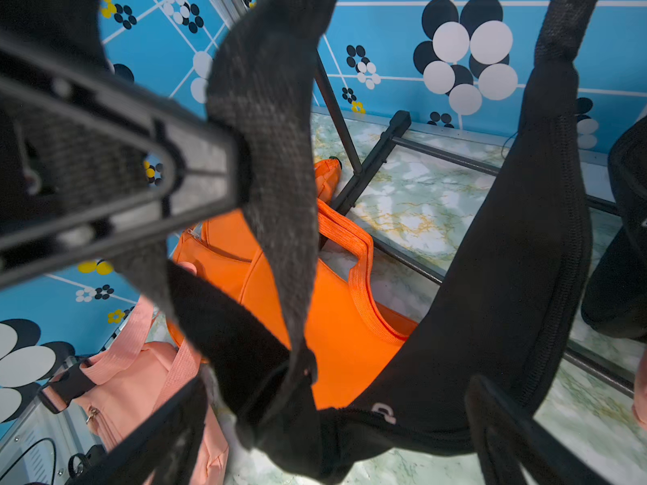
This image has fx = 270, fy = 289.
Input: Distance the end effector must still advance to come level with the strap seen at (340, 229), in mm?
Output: 320 millimeters
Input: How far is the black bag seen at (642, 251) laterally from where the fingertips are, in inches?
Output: right by 9.9 inches
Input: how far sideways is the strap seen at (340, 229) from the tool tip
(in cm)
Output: right by 1.4 centimeters
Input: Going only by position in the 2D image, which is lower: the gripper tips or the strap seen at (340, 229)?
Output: the gripper tips
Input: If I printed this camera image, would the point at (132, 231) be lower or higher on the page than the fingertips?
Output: higher
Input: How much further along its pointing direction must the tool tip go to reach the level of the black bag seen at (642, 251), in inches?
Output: 5.1 inches
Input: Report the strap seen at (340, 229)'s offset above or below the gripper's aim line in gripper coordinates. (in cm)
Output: down by 9.0 centimeters
